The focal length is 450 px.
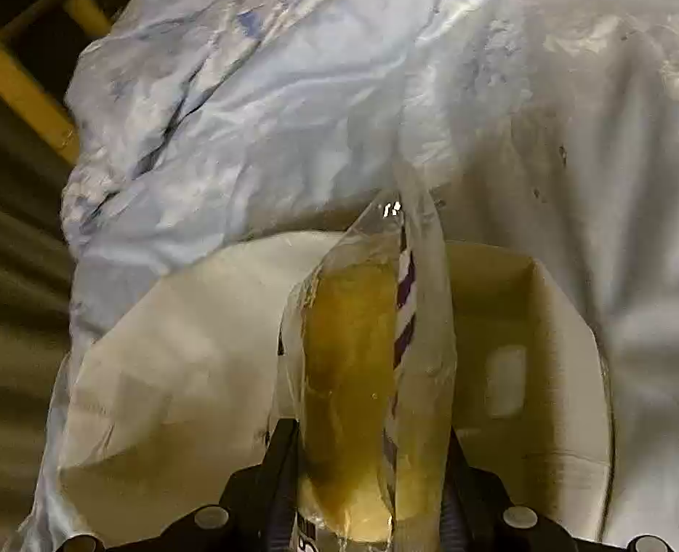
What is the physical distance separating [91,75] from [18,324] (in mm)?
922

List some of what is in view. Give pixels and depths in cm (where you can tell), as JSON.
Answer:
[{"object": "bagged bun", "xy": [356, 366], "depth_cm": 10.7}, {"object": "white fabric bin", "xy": [552, 366]}]

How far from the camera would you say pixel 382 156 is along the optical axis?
0.319 meters

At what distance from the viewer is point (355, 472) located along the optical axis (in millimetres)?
102

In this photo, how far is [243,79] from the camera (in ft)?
1.395

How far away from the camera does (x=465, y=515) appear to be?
75 millimetres

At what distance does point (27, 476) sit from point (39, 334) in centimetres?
42.3

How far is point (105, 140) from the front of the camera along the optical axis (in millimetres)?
501

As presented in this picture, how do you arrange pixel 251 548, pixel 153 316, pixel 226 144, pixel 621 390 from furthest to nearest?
pixel 226 144 → pixel 153 316 → pixel 621 390 → pixel 251 548

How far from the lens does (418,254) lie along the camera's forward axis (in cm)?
10.6

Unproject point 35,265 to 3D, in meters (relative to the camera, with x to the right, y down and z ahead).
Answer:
(-0.998, -0.061, 1.221)

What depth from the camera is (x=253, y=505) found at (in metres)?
0.081

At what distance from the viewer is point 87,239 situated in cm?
59.2

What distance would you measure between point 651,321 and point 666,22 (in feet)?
0.498

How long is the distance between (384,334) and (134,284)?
0.427 metres

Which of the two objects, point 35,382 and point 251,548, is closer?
point 251,548

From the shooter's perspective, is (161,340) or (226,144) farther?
(226,144)

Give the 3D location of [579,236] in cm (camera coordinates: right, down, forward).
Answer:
(9.8, -1.8, 16.5)
